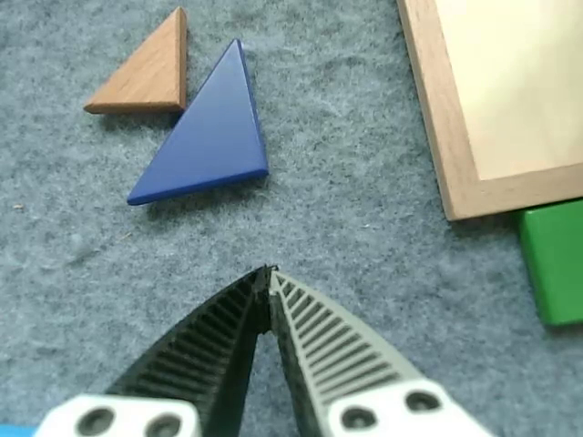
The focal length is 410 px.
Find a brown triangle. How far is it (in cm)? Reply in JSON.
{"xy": [148, 84], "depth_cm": 13.7}
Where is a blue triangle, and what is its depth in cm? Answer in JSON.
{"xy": [213, 147], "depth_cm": 13.3}
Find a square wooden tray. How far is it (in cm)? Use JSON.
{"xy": [496, 64], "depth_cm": 13.2}
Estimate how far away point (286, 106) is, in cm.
14.2
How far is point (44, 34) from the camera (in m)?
0.154
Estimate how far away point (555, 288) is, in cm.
11.9
